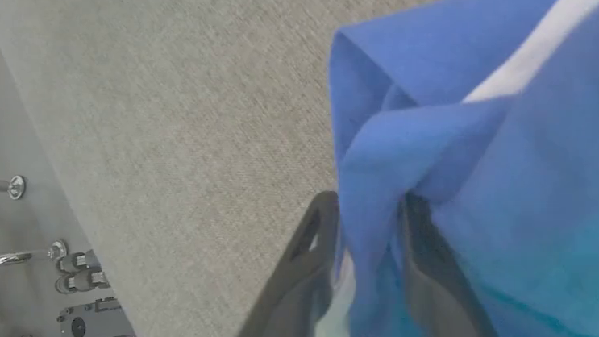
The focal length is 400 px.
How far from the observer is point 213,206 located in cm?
16.0

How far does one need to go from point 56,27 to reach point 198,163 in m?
0.132

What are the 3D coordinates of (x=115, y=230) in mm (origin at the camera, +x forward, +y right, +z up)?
(194, -83, -28)

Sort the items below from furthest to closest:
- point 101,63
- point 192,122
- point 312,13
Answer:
1. point 101,63
2. point 192,122
3. point 312,13

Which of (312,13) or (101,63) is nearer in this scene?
(312,13)

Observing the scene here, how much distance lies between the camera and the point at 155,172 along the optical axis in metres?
0.180

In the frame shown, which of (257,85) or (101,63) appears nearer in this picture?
(257,85)

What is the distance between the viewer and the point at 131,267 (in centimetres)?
18.7

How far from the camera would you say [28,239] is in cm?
86.8

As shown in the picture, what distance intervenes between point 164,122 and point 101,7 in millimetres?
77

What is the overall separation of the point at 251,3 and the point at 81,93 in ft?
0.360

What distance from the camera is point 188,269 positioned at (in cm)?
16.6

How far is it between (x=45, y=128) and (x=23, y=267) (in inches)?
30.95

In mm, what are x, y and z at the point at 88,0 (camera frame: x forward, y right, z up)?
(213, -106, 85)

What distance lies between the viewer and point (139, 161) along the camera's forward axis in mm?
186

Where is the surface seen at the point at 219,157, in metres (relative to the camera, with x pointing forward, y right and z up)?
(0.160, -0.030, 0.004)

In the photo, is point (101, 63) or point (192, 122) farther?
point (101, 63)

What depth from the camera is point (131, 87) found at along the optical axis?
0.627 feet

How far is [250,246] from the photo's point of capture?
14.8cm

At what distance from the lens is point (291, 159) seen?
142mm

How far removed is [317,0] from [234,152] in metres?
0.064

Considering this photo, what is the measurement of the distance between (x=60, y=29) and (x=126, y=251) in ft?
0.417

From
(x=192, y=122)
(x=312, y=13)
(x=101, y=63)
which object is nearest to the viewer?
(x=312, y=13)
